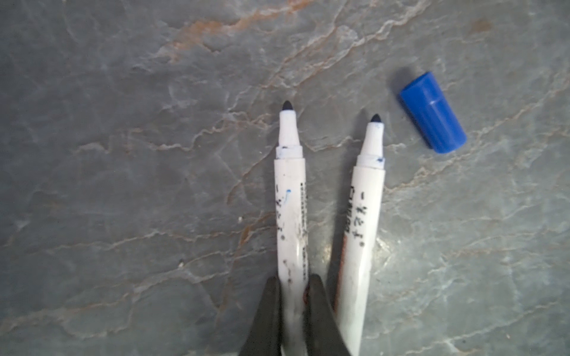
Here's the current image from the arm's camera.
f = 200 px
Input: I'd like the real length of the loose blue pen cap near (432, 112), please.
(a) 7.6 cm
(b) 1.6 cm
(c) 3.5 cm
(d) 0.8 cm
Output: c
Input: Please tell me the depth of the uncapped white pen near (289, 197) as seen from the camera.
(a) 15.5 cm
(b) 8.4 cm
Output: b
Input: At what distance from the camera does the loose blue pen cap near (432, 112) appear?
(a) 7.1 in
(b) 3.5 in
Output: b
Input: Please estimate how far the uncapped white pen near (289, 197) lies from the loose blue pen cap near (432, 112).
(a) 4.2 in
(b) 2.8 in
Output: b
